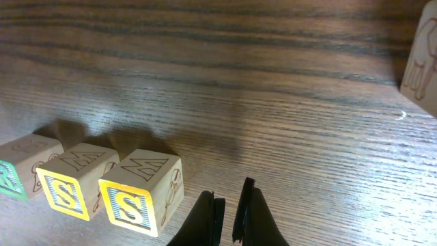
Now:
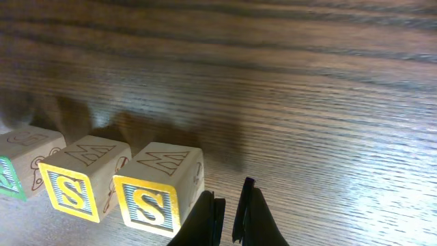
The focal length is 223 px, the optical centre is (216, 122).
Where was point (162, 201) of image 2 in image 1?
[140, 203]
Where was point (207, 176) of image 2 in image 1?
[186, 180]
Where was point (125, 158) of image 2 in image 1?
[113, 163]
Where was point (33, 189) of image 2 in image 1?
[34, 191]
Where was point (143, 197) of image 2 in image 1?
[124, 199]
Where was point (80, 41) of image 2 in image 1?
[71, 61]
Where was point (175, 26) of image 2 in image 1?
[148, 49]
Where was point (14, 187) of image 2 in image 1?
[17, 189]
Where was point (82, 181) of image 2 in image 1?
[72, 184]
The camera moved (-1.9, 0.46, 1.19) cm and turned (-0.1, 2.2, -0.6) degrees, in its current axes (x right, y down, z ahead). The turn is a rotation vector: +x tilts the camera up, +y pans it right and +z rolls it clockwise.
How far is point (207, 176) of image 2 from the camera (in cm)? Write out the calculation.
Same point in image 1: (186, 180)
Lens distortion: small
With the camera's turn undone = (186, 180) rotated by (0.1, -2.2, 0.6) degrees = (177, 180)
Disparity in x = 177 - 207 = -30 px
Pixels from centre = 177 - 216 = -39 px
Depth = (focal length × move right - pixels from centre × move ahead) / disparity = (223 × (-1.9) - (-39) × 1.19) / (-30) = (-423.7 - (-46.41)) / (-30) = -377.29 / (-30) = 12.6 cm
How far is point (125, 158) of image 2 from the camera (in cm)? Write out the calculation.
Same point in image 1: (113, 163)
Lens distortion: small
With the camera's turn undone = (113, 163) rotated by (0.1, -2.2, 0.6) degrees = (102, 162)
Disparity in x = 102 - 125 = -23 px
Pixels from centre = 102 - 216 = -114 px
Depth = (focal length × move right - pixels from centre × move ahead) / disparity = (223 × (-1.9) - (-114) × 1.19) / (-23) = (-423.7 - (-135.66)) / (-23) = -288.04 / (-23) = 12.5 cm
